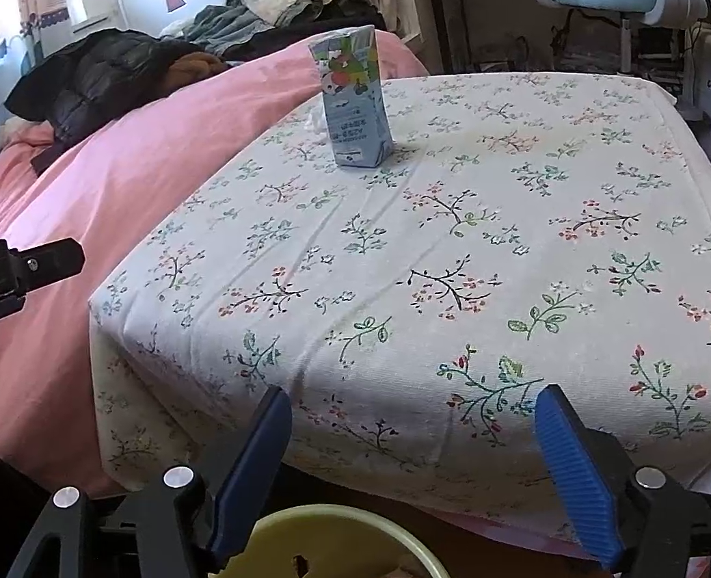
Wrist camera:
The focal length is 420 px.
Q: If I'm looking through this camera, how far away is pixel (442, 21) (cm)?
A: ~118.0cm
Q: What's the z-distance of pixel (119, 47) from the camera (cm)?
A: ~86.5cm
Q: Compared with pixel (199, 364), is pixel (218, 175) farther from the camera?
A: Yes
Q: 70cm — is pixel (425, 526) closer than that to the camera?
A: Yes
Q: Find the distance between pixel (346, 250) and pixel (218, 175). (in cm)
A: ~24.4cm
